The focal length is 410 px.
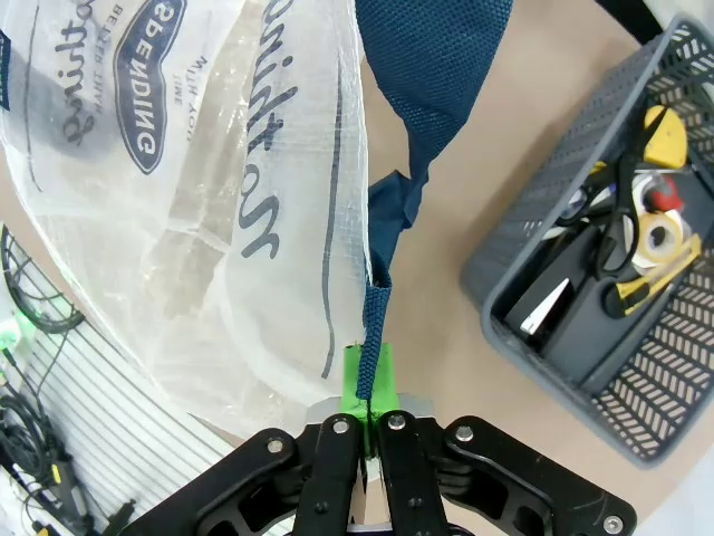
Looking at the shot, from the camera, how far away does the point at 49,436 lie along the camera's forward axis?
54.8 centimetres

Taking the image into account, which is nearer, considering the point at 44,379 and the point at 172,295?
the point at 172,295

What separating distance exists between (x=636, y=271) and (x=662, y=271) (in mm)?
29

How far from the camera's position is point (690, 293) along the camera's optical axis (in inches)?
11.53

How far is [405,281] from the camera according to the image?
35.5 cm

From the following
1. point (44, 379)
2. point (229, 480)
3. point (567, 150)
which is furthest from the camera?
point (44, 379)

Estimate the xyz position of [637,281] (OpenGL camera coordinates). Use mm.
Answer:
(262, -1, -308)

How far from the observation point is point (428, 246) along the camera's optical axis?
0.35 metres

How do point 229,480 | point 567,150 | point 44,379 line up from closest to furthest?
point 229,480 → point 567,150 → point 44,379

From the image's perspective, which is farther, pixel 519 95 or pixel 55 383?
pixel 55 383

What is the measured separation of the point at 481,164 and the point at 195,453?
0.54 metres

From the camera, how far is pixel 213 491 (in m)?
0.08

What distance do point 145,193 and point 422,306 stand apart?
0.28 metres

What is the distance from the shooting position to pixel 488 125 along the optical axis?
0.33 meters

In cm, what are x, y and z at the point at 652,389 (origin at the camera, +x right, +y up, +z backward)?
(27.8, -10.0, -29.3)

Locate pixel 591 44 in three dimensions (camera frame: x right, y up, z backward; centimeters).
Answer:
(24.0, 23.5, -30.6)

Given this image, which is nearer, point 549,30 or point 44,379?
point 549,30

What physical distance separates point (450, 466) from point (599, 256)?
0.29m

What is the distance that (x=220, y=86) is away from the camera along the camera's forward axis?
0.33 meters

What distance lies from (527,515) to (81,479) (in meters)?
0.81

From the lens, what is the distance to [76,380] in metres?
0.54

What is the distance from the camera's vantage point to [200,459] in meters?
0.54

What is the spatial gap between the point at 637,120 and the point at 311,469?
39.4 centimetres
